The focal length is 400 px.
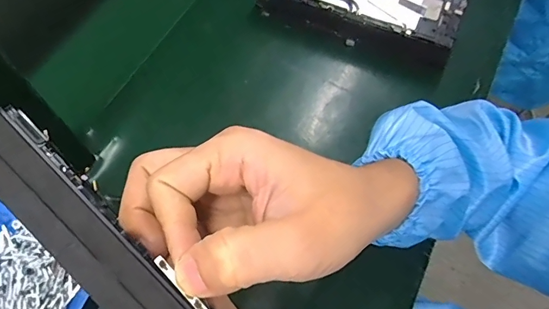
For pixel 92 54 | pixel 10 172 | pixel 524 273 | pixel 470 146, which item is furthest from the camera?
pixel 92 54

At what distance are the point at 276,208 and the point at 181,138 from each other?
308 mm

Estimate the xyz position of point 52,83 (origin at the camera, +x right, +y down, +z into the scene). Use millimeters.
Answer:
(-338, -107, 568)

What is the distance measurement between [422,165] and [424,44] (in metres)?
0.27

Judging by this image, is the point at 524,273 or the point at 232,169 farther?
the point at 524,273

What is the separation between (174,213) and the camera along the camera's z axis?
17.6 cm

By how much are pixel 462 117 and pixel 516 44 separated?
1.770 feet

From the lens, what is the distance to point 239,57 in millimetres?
503

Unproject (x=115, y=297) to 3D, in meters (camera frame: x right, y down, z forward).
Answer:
(-0.062, 0.055, 0.155)

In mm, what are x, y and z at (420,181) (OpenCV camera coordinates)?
(84, 15, 246)

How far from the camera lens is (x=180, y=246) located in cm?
17.2

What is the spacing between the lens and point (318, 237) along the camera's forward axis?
0.556ft

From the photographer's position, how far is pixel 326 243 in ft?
0.57

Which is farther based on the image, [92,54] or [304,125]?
[92,54]

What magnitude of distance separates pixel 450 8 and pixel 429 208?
0.33 metres

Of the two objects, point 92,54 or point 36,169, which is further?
point 92,54

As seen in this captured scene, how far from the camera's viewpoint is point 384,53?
0.50 meters

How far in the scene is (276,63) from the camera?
20.05 inches

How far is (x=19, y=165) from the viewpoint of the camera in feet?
0.49

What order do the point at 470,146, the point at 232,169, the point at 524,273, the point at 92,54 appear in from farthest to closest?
the point at 92,54 → the point at 524,273 → the point at 470,146 → the point at 232,169

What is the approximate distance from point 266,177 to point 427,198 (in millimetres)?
118

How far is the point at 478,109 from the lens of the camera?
0.34 meters

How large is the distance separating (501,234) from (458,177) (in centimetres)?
13.0
